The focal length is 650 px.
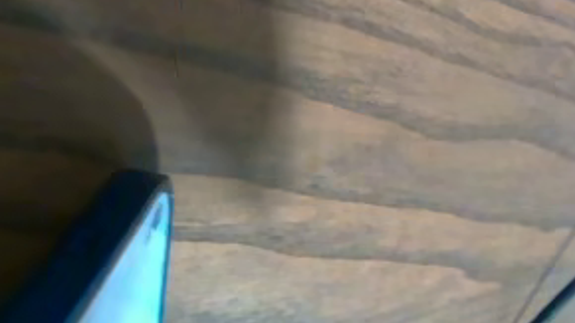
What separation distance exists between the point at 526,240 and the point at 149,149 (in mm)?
172

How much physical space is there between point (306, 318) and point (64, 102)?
0.087 metres

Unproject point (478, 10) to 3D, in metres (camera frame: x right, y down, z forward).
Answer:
(0.040, -0.032, 0.148)

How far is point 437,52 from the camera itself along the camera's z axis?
14.3 cm

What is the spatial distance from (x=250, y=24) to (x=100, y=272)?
0.148 feet

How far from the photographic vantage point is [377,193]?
149 millimetres

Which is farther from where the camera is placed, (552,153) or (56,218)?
(552,153)

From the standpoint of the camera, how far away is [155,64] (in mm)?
90

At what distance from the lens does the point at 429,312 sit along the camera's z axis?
0.198 m

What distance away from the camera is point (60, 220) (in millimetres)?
88

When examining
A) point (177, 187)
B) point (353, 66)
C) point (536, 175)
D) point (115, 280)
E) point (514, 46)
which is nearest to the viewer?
point (115, 280)

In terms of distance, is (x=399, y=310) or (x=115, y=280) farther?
(x=399, y=310)

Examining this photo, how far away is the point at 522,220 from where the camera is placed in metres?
0.221

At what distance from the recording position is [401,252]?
0.556ft

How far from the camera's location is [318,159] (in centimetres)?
12.8

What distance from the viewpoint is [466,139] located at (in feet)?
0.556

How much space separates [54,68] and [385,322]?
0.420ft

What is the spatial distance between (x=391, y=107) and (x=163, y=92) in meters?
0.060

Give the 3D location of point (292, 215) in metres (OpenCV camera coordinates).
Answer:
(0.000, 0.011, 0.128)

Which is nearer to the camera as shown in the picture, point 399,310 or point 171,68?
point 171,68

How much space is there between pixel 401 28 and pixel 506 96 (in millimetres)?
57

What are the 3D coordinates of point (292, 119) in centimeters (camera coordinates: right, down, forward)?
(0.0, -0.7, 11.7)

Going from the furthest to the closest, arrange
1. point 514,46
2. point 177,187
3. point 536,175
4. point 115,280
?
point 536,175 → point 514,46 → point 177,187 → point 115,280
